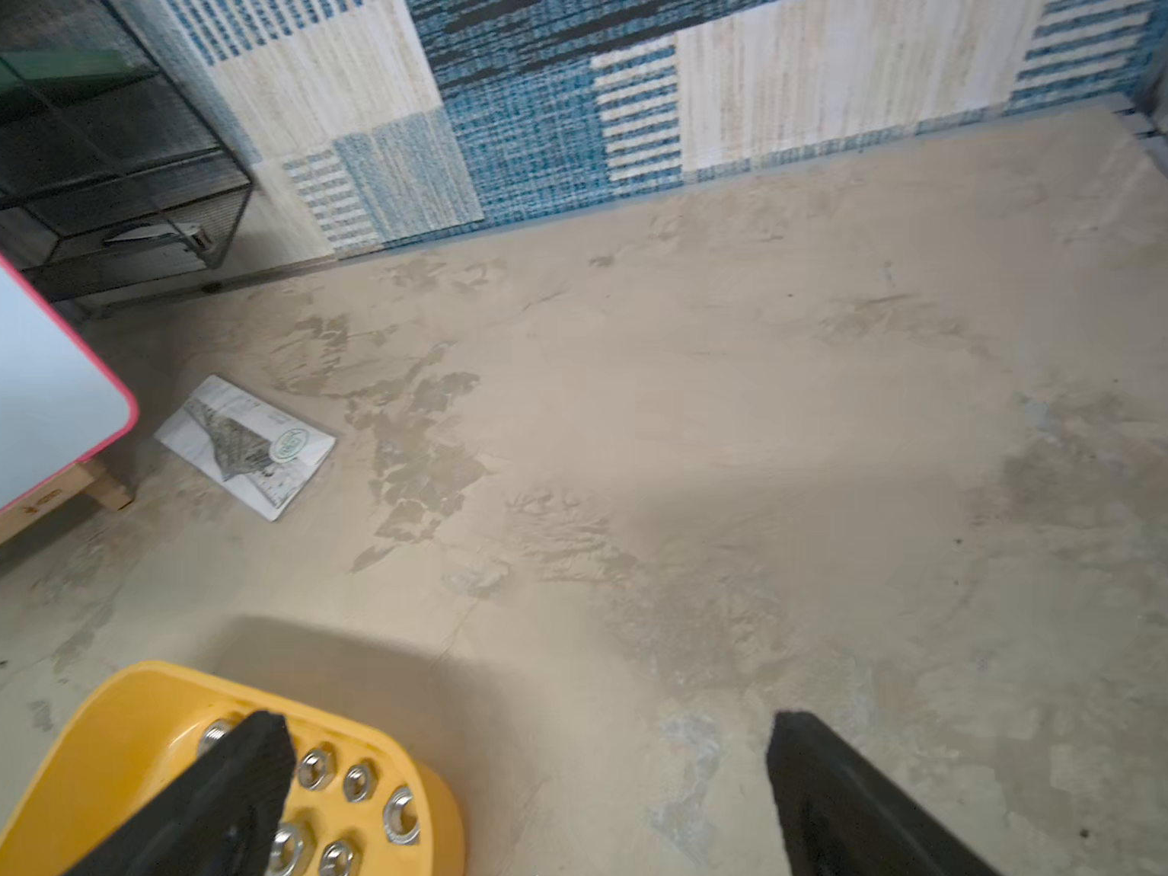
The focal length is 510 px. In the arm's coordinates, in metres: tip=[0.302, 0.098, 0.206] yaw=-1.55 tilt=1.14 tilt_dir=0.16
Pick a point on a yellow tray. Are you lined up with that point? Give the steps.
Yellow tray: pixel (123, 747)
Spot straight below the gripper: (645, 827)
Offset right in the picture ≈ -0.311 m
Offset up in the picture ≈ 0.039 m
Picture right, in the arm's axes = (cos(yaw), sin(yaw)) = (cos(-1.55), sin(-1.55)) = (0.021, -1.000)
Picture up, in the arm's axes = (-sin(yaw), cos(yaw)) = (1.000, 0.021)
Move = offset right * picture right + offset up * picture up = -0.311 * (0.021, -1.000) + 0.039 * (1.000, 0.021) = (0.032, 0.312) m
Target = tip + move = (0.302, 0.098) + (0.032, 0.312) = (0.334, 0.410) m
Length of the move = sqrt(0.032^2 + 0.312^2) = 0.314 m
Lined up (within 0.02 m)? 0.314 >= 0.02, so no
